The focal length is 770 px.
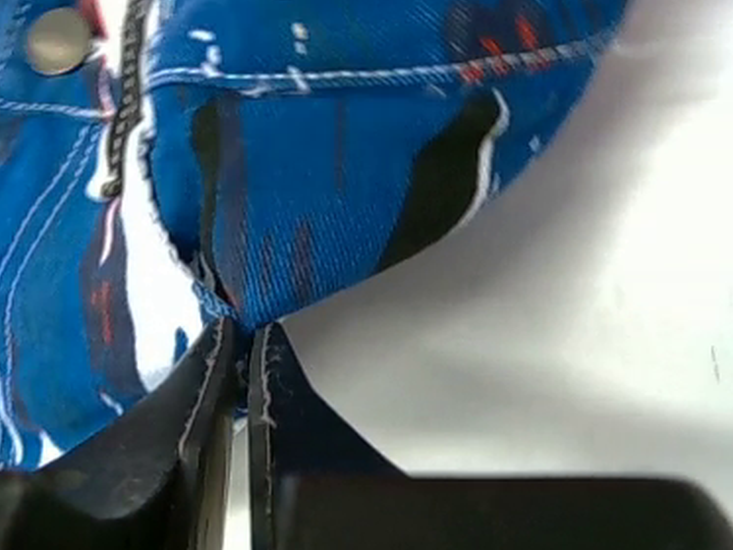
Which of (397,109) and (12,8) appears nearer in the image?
(397,109)

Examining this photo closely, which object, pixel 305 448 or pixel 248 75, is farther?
pixel 248 75

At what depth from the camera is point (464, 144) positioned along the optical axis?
15.4cm

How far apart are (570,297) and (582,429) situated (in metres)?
0.033

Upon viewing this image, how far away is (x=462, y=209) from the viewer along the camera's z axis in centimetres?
15.7

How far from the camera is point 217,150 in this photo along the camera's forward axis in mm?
142

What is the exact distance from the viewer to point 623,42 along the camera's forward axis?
199 mm

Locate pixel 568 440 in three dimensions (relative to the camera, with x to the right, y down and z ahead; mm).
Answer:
(50, 42, 203)

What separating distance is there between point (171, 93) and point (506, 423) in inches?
4.90

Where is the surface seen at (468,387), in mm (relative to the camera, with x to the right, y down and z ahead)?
(27, 31, 217)

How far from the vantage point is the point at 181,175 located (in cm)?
14.1

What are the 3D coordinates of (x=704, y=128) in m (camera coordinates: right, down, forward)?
(0.079, -0.034, 0.189)

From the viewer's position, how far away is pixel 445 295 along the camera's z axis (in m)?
0.218

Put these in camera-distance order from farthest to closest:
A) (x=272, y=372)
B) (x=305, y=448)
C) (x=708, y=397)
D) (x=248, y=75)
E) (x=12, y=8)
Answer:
1. (x=12, y=8)
2. (x=708, y=397)
3. (x=248, y=75)
4. (x=272, y=372)
5. (x=305, y=448)

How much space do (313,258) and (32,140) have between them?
155 mm

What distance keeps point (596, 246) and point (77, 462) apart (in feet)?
0.497

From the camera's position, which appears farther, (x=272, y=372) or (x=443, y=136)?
(x=443, y=136)

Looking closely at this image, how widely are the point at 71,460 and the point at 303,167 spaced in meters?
0.078

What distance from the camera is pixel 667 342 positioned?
18.9 cm

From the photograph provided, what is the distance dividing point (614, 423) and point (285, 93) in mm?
116

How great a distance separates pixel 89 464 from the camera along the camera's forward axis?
0.254 feet

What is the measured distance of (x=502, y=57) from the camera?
15.1 cm

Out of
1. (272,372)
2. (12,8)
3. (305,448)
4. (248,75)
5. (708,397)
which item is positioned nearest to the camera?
(305,448)
